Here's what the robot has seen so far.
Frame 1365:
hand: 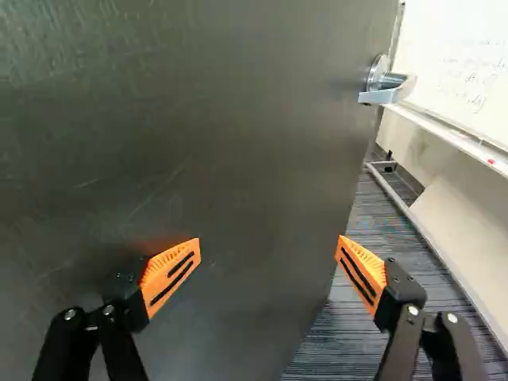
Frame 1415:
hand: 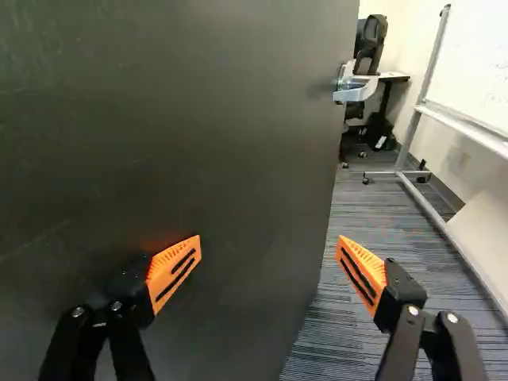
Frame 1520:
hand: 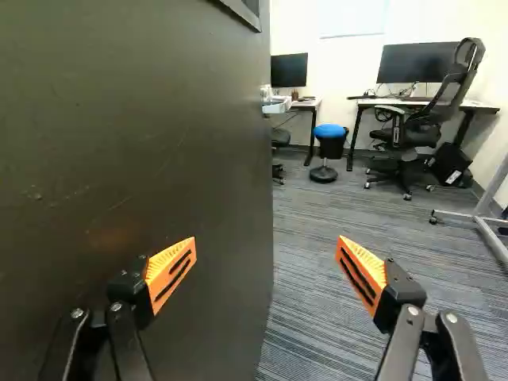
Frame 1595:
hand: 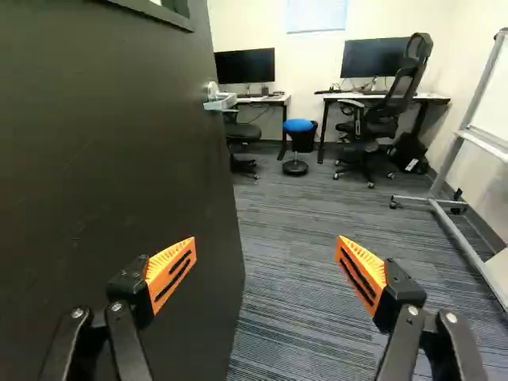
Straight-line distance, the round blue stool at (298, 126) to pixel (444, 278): 63.1 in.
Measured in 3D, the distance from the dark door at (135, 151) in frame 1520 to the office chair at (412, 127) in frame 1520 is 81.6 in.
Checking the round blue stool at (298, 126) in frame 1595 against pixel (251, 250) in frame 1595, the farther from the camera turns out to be the round blue stool at (298, 126) in frame 1595.
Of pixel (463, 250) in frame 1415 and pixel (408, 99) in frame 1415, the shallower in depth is pixel (463, 250) in frame 1415.
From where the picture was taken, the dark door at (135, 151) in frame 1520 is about 5.6 in away.
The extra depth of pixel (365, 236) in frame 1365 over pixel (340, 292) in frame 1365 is 10.6 in.
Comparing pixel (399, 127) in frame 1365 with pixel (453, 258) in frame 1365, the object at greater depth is pixel (399, 127) in frame 1365.
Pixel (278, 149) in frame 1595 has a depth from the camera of 116.0 in.
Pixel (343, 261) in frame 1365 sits 6.5 in from the camera.
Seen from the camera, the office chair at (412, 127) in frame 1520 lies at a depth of 62.3 in.
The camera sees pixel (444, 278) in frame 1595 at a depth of 42.7 in.
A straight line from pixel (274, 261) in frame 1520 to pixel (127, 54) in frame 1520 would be 49.9 in long.
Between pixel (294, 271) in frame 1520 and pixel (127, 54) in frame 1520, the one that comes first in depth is pixel (127, 54) in frame 1520.
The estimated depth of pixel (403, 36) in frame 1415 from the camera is 81.6 in.
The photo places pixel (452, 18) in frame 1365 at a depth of 32.0 in.
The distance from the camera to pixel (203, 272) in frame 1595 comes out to 19.7 in.
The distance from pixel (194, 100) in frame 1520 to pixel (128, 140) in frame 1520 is 3.8 in.
